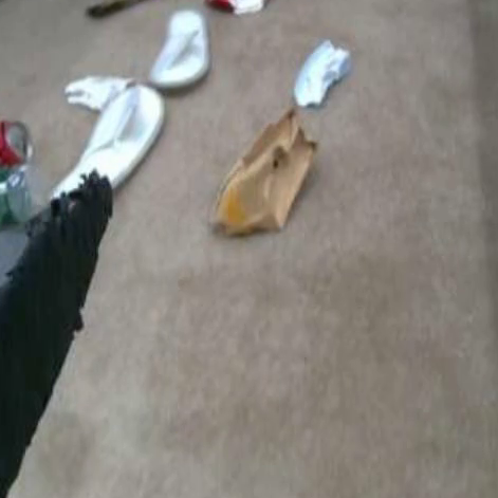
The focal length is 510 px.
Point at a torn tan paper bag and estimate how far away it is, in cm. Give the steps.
Position in the image: (259, 189)
Endpoints: (239, 161), (299, 190)
Span in pixels = √((299 − 239)² + (190 − 161)²) = 67 px
True span ≈ 9.0 cm
Distance from the camera = focal length × true span / span in pixels = 510 × 9.0 / 67 = 68.5 cm
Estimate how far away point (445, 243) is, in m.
0.670
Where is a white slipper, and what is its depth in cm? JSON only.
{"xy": [182, 62], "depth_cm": 95.9}
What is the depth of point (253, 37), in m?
1.078
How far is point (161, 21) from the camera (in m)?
1.146
